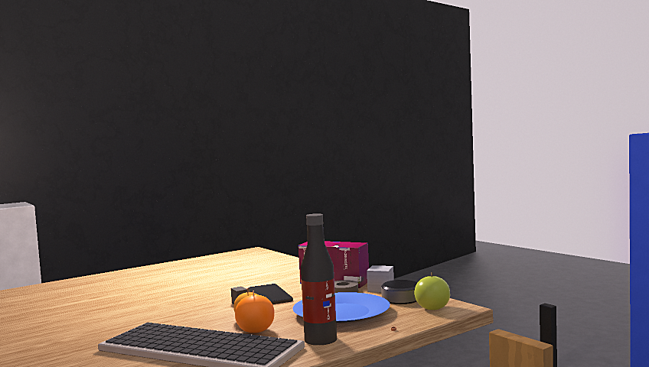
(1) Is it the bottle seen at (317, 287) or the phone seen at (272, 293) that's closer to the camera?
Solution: Looks like the bottle.
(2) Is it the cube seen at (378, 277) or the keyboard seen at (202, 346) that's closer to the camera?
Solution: Looks like the keyboard.
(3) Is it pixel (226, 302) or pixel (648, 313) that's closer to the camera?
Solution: Looks like pixel (226, 302).
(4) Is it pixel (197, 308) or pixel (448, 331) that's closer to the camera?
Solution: Looks like pixel (448, 331).
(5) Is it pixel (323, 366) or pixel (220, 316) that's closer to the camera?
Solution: Looks like pixel (323, 366).
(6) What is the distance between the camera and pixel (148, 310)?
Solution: 132 centimeters from the camera.
